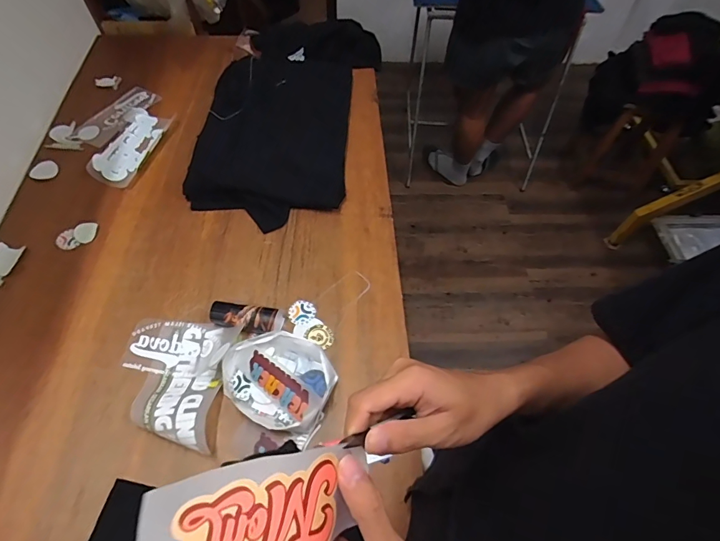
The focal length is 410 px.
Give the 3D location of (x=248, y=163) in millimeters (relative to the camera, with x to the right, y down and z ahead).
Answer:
(-258, -246, 937)

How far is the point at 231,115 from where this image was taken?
1.045m

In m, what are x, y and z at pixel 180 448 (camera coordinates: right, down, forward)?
(-0.304, 0.301, 0.691)

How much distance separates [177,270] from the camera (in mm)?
893

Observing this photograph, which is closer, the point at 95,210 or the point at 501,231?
the point at 95,210

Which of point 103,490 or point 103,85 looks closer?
point 103,490

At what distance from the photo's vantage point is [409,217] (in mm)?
1969

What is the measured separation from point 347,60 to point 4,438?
4.079ft

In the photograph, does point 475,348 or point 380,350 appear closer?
point 380,350

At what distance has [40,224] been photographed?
934 millimetres

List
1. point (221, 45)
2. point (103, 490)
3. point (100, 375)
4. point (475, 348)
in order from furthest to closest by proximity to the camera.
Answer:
point (475, 348) → point (221, 45) → point (100, 375) → point (103, 490)

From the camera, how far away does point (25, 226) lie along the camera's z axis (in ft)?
3.047

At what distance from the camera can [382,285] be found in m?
0.880

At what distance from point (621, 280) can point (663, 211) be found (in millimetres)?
349

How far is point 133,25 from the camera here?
4.369 ft

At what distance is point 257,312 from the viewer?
79.5 centimetres

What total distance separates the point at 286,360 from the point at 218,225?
38.4cm

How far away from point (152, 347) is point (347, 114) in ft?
2.673

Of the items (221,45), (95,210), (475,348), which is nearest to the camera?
(95,210)

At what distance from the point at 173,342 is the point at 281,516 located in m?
0.670

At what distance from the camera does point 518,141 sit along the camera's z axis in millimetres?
2221

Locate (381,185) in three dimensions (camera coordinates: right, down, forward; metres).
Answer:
(0.055, -0.215, 1.038)

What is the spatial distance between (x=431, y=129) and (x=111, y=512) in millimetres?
2066
